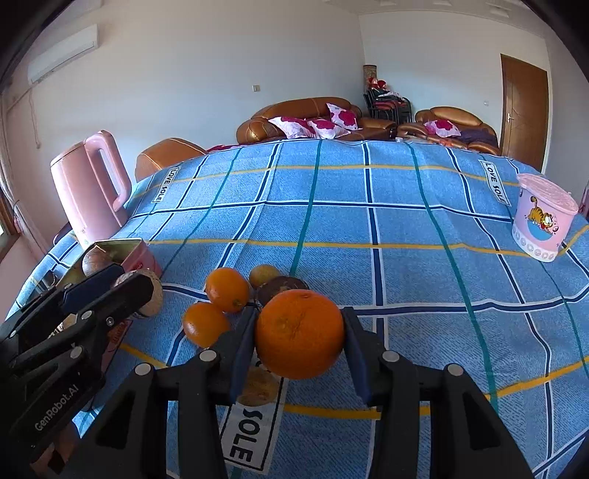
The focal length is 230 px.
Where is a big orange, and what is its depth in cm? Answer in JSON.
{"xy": [300, 334], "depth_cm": 9.2}
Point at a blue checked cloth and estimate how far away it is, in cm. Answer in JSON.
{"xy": [405, 228], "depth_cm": 22.9}
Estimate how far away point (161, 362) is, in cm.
14.3
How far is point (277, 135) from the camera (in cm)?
208.7
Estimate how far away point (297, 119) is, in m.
2.08
